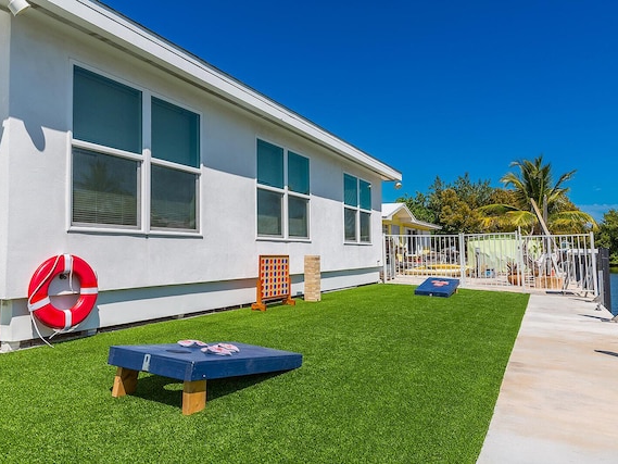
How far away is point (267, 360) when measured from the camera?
3.04m

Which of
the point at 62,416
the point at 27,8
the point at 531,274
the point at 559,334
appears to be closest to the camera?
the point at 62,416

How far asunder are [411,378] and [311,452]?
1.45 meters

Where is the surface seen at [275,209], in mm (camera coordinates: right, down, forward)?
(-649, -439, 8113)

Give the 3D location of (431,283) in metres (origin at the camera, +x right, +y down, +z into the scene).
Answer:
(2.87, 1.20, 9.91)

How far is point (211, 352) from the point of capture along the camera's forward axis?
2.77m

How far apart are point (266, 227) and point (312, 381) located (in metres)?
4.92

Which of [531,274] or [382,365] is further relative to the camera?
[531,274]

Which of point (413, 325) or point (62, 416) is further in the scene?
point (413, 325)

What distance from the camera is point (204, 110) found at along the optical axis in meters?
6.41

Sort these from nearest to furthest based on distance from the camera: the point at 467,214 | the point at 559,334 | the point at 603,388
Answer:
the point at 603,388 < the point at 559,334 < the point at 467,214

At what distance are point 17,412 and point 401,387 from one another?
2428 millimetres

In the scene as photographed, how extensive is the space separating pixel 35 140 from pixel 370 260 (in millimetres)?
9632

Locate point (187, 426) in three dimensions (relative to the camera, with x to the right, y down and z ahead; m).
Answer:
(-0.66, 1.06, 2.29)

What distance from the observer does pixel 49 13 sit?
163 inches

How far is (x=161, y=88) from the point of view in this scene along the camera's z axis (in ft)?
18.5

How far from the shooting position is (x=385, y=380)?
3188 mm

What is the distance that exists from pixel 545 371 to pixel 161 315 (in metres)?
4.45

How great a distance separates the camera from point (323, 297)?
8963 mm

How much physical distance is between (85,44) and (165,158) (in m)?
1.56

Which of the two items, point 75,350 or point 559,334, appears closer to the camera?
point 75,350

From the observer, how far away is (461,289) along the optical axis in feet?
35.9

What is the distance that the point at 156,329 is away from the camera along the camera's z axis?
5000 millimetres
